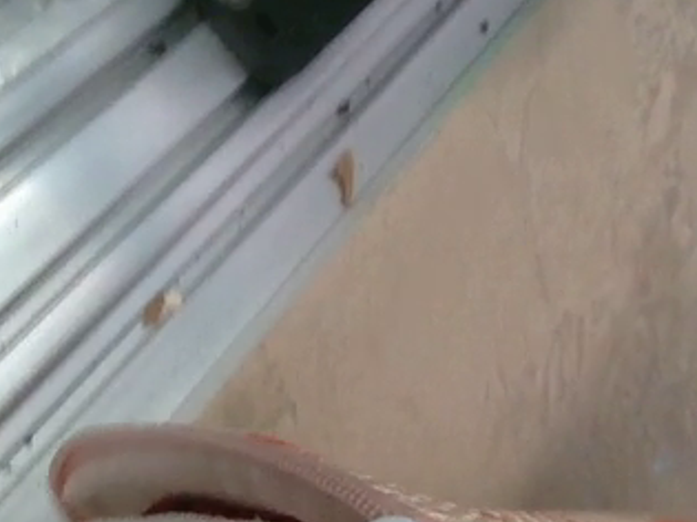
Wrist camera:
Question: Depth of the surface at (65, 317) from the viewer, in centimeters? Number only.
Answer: 23.8

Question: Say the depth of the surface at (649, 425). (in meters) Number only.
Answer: 0.379

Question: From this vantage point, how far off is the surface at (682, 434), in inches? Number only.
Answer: 15.4

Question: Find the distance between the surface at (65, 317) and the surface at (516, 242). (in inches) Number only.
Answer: 7.1

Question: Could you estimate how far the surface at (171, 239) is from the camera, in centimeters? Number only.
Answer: 26.2

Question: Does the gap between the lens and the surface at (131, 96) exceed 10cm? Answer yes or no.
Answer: Yes

